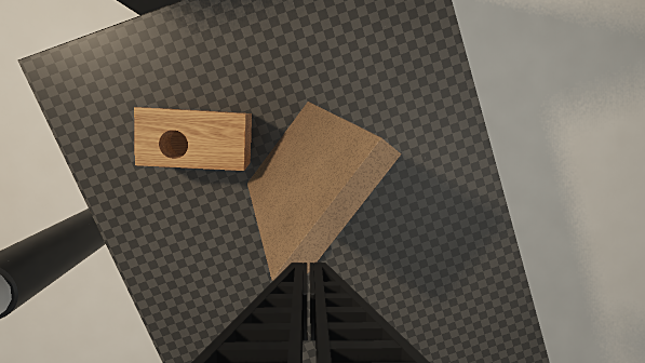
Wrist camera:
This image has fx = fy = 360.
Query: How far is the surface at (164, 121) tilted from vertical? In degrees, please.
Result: 90
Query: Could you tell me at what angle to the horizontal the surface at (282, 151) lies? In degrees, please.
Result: 76
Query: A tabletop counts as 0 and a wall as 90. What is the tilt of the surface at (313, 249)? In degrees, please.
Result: 14
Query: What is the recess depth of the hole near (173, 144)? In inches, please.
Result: 2
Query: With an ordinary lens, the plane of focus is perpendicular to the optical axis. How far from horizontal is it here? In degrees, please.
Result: 12
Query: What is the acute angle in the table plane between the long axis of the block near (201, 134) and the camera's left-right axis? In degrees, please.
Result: 4
